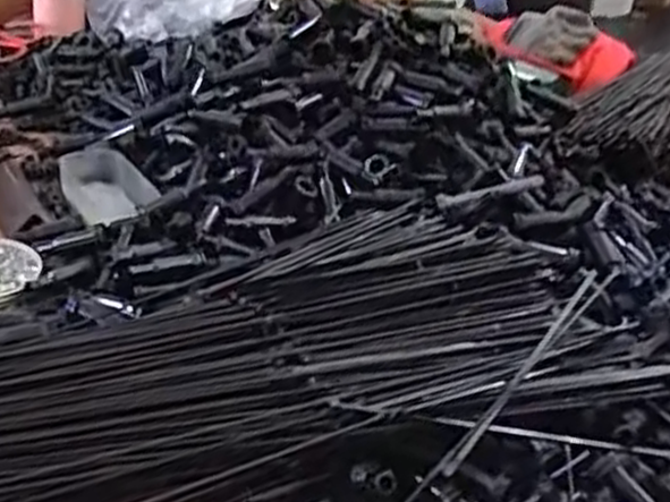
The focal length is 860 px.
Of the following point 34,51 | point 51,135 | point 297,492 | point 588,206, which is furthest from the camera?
point 34,51

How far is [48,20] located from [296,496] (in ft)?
2.527

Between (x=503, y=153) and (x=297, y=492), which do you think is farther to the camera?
(x=503, y=153)

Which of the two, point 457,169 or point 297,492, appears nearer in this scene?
point 297,492

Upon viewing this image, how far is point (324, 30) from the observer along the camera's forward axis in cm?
90.5

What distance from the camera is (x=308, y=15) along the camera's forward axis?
0.939 meters

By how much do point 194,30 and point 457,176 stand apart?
0.446 m

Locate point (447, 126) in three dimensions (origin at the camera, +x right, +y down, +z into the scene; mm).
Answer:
(107, -120, 837)

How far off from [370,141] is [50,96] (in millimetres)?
376

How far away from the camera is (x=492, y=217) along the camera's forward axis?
30.57 inches

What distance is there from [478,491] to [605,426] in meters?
0.091

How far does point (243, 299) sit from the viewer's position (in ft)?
1.888

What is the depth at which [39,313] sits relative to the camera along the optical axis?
638 millimetres

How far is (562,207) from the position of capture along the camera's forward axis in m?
0.803

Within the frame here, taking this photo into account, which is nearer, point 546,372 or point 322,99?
point 546,372

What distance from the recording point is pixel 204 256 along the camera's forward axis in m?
0.700

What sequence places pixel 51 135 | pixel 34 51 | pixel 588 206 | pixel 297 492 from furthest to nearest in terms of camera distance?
1. pixel 34 51
2. pixel 51 135
3. pixel 588 206
4. pixel 297 492

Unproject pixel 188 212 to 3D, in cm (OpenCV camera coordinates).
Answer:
(-12.4, -3.3, 72.6)

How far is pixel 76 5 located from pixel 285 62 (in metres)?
0.351

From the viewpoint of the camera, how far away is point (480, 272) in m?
0.639

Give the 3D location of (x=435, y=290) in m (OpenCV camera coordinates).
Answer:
(0.070, 0.028, 0.607)

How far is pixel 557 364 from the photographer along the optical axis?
570 millimetres

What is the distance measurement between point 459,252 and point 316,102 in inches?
10.40
